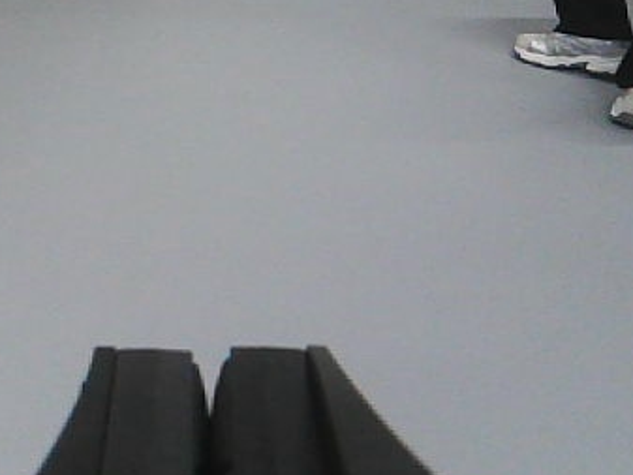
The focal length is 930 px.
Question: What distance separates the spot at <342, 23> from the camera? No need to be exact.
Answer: Roughly 264 centimetres.

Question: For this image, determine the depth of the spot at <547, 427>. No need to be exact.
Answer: It's about 141 centimetres away.

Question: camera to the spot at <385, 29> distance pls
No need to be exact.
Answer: 262 centimetres.

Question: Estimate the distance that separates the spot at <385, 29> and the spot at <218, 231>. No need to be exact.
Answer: That's roughly 112 centimetres.

